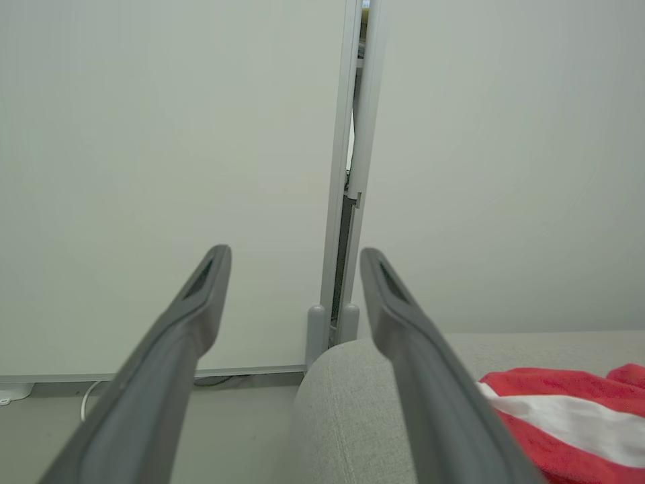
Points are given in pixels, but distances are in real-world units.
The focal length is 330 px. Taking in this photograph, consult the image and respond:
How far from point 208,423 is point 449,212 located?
70.0cm

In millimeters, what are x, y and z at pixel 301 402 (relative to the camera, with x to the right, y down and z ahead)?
(-29, 212, 432)

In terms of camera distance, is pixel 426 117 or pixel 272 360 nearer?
pixel 426 117

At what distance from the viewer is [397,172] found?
2.223 ft

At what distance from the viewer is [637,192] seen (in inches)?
31.74

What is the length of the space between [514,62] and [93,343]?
1034 millimetres

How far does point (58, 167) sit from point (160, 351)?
2.188ft

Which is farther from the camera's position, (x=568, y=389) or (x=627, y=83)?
(x=627, y=83)

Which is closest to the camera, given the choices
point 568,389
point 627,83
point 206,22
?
point 568,389

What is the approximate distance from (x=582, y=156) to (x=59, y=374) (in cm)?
125.3

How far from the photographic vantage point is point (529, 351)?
1.471 ft

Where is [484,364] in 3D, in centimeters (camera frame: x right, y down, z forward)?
(19.5, 14.8, 41.0)

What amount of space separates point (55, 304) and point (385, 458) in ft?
2.254

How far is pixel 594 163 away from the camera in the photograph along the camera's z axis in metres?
0.755

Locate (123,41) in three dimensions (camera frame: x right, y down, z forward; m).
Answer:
(-0.328, -0.331, 0.505)

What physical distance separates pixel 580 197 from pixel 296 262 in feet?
2.206

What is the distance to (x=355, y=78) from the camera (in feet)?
2.008

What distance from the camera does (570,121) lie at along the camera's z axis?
70.7cm

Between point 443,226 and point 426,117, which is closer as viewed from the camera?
point 426,117

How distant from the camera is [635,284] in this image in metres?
0.915

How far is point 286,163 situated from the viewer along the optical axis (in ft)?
2.057

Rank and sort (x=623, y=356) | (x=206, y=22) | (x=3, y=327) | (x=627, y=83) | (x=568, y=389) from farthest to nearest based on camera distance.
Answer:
(x=627, y=83) → (x=3, y=327) → (x=206, y=22) → (x=623, y=356) → (x=568, y=389)

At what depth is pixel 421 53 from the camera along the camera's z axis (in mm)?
606
